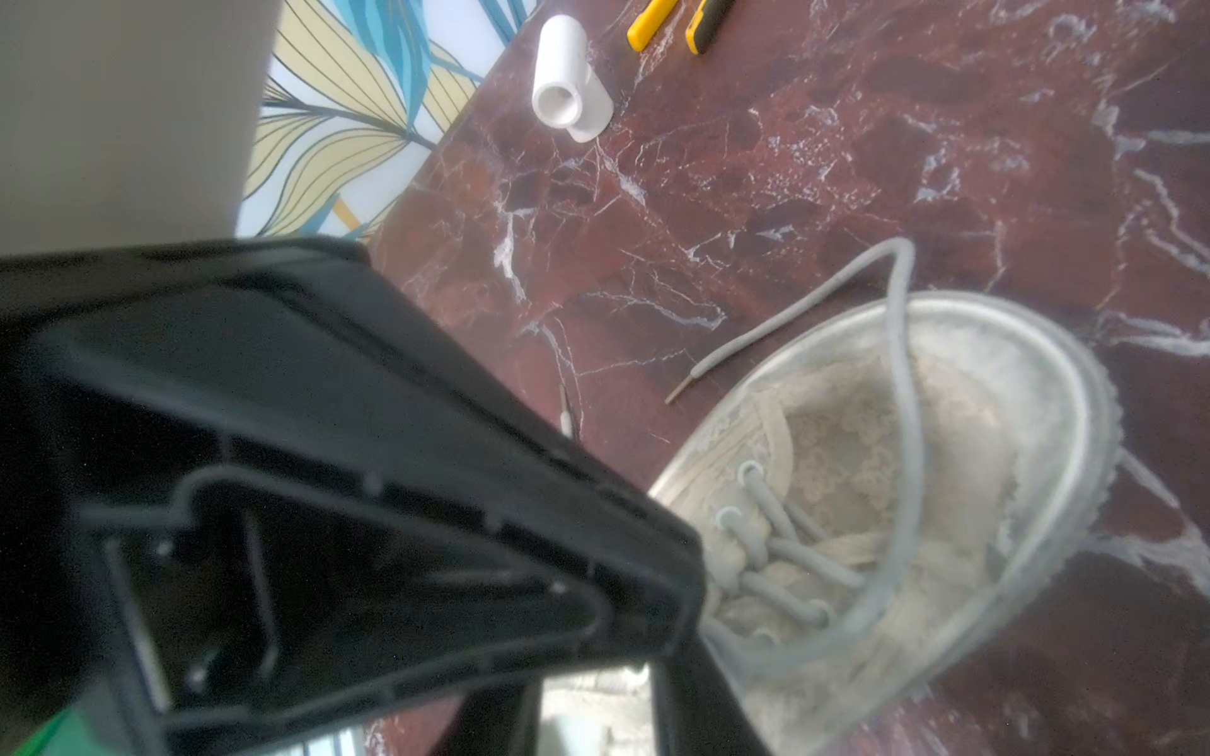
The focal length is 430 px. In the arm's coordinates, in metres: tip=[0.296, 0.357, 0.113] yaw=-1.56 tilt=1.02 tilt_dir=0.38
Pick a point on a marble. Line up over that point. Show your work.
Marble: pixel (1002, 130)
Spot straight below the gripper: (597, 614)
Offset right in the picture ≈ 0.139 m
Offset up in the picture ≈ 0.164 m
Picture right, in the arm's axes = (cos(yaw), sin(yaw)) = (cos(-1.56), sin(-1.56)) = (0.011, -1.000)
Picture up, in the arm's axes = (-sin(yaw), cos(yaw)) = (1.000, 0.011)
Move = offset right · picture right + offset up · picture up = 0.139 · (0.011, -1.000) + 0.164 · (1.000, 0.011) = (0.166, -0.137) m
Target = tip + move = (0.296, 0.357) + (0.166, -0.137) = (0.462, 0.220) m
Distance to move = √(0.166² + (-0.137)²) = 0.215 m
Lined up to begin with (within 0.02 m)? 0.215 ≥ 0.02, so no
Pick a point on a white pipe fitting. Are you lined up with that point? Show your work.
White pipe fitting: pixel (573, 103)
Spot straight below the gripper: (597, 614)
Offset right in the picture ≈ -0.052 m
Offset up in the picture ≈ 0.280 m
Picture right, in the arm's axes = (cos(yaw), sin(yaw)) = (cos(-1.56), sin(-1.56)) = (0.011, -1.000)
Picture up, in the arm's axes = (-sin(yaw), cos(yaw)) = (1.000, 0.011)
Move = offset right · picture right + offset up · picture up = -0.052 · (0.011, -1.000) + 0.280 · (1.000, 0.011) = (0.279, 0.055) m
Target = tip + move = (0.296, 0.357) + (0.279, 0.055) = (0.575, 0.412) m
Distance to move = √(0.279² + 0.055²) = 0.284 m
Lined up (within 0.02 m)? 0.284 ≥ 0.02, so no
